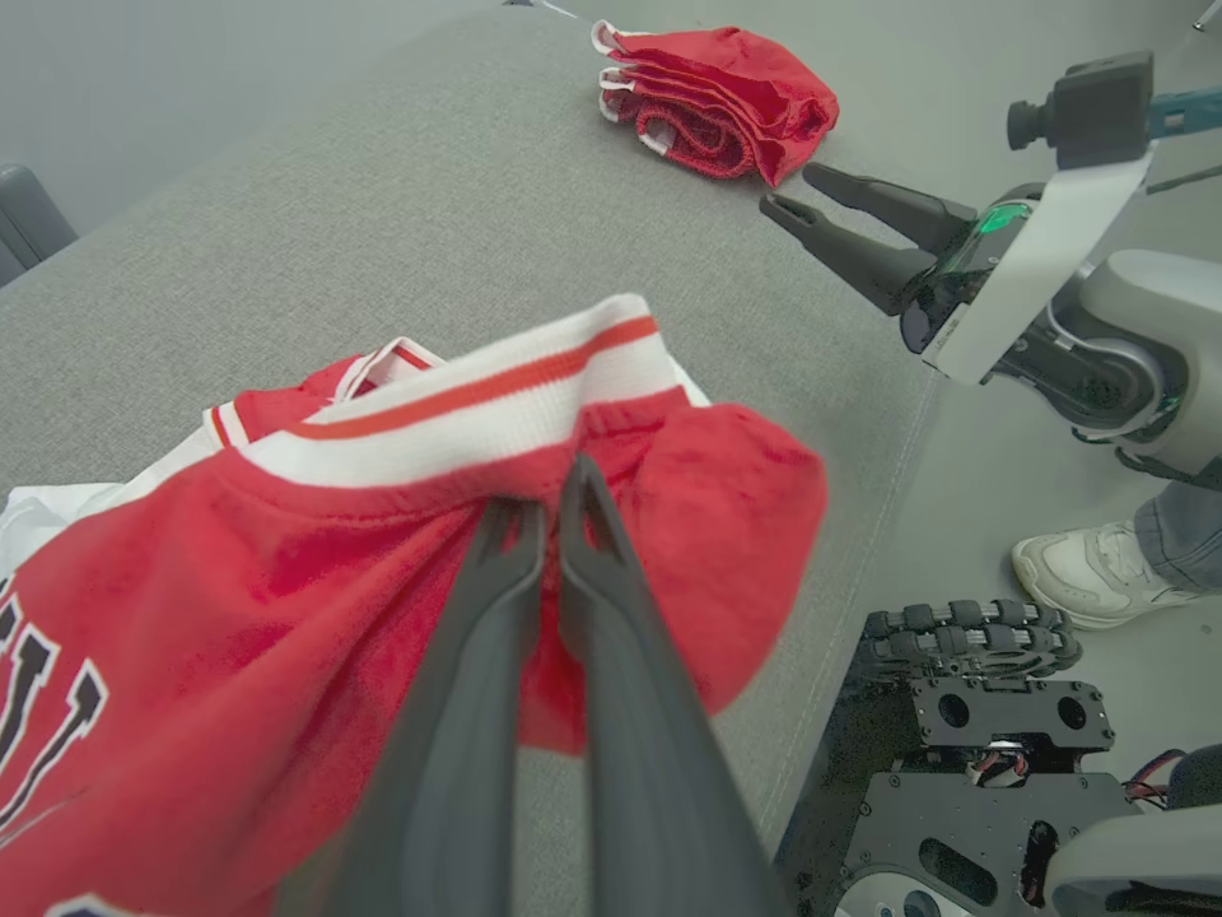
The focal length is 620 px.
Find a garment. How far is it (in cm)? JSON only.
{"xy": [727, 106], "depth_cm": 40.2}
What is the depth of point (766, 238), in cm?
40.5
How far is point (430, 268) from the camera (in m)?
0.367
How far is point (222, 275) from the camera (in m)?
0.332
